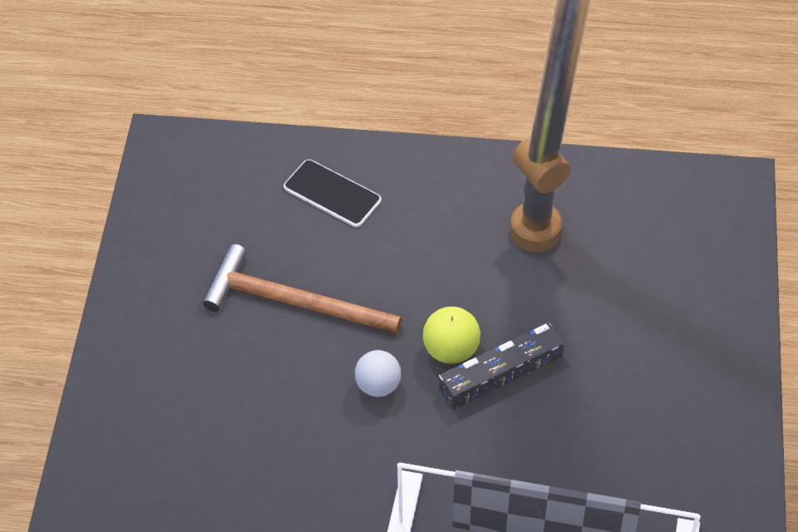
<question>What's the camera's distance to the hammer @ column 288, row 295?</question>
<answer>2.62 m</answer>
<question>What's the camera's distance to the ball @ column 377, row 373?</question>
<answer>2.49 m</answer>
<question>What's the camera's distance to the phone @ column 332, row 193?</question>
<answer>2.75 m</answer>
